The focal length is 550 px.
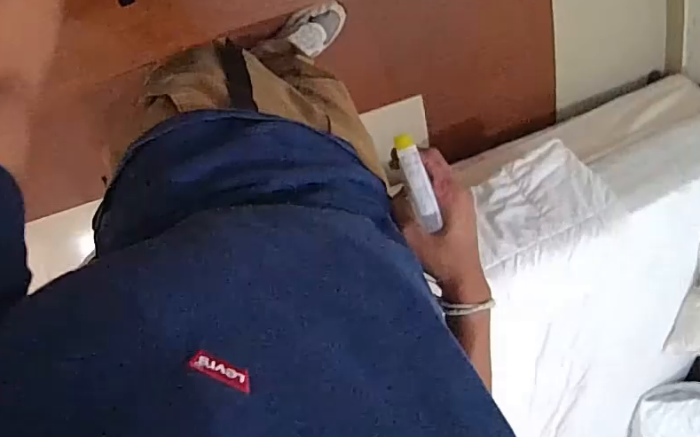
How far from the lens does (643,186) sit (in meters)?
1.22

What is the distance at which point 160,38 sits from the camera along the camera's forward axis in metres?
0.53

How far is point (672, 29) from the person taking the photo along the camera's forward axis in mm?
1642

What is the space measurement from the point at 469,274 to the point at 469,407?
22.9 cm

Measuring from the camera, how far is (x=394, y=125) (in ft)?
5.19

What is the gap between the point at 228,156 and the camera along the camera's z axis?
0.40 m

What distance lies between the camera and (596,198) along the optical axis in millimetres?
1229

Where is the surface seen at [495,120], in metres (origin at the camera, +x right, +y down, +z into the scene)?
(0.439, -0.277, 1.573)

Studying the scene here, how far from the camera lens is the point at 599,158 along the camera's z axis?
4.243ft

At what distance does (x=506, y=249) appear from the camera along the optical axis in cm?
115.8

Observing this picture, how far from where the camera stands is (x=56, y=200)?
1072 mm

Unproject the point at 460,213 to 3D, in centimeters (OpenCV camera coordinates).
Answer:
(10.4, -0.4, 50.5)

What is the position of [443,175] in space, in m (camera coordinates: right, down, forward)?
(0.089, -0.039, 0.514)
